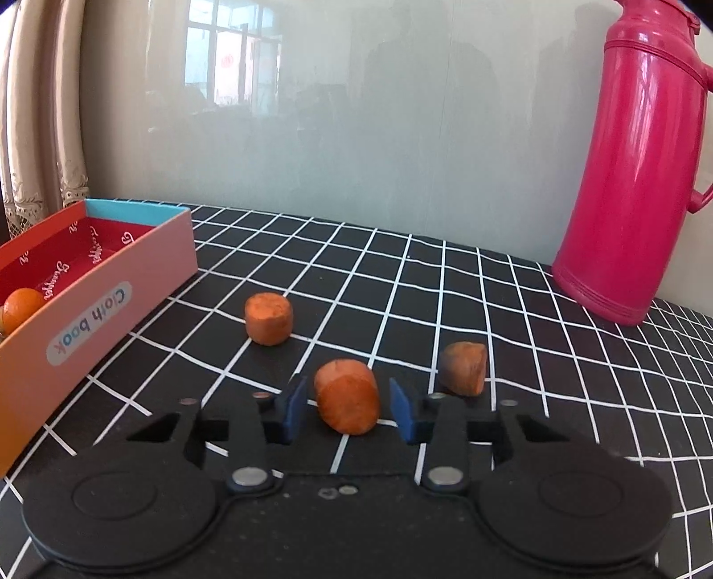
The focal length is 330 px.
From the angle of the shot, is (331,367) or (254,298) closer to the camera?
(331,367)

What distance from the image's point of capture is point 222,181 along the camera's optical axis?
43.3 centimetres

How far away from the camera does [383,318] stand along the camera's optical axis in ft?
0.781

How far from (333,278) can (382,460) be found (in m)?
0.166

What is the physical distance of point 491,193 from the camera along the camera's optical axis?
1.155 ft

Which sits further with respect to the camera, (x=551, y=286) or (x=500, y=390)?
(x=551, y=286)

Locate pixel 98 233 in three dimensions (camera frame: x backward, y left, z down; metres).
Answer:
(-0.276, 0.269, -0.074)

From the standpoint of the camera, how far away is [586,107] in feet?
0.853

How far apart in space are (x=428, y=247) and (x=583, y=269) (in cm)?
16.9

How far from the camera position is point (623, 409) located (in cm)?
16.9

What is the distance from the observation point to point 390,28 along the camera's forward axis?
27.9 centimetres

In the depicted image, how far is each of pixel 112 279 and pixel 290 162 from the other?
29.2cm

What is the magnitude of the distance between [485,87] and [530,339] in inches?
10.80

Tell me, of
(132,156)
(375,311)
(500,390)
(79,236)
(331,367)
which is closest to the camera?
(331,367)

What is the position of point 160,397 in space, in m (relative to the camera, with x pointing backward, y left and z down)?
(-0.158, 0.105, 0.053)

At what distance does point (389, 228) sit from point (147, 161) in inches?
16.26

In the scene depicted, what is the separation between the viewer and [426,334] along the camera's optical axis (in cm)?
22.8

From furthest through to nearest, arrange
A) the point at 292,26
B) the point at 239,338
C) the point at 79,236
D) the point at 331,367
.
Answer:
the point at 292,26
the point at 79,236
the point at 239,338
the point at 331,367

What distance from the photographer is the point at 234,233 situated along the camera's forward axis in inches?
13.32

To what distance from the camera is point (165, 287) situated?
0.747 ft

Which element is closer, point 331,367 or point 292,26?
point 331,367

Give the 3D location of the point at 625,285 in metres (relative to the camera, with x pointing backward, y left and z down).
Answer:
(-0.243, -0.270, -0.017)

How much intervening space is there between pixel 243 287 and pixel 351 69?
0.917 feet
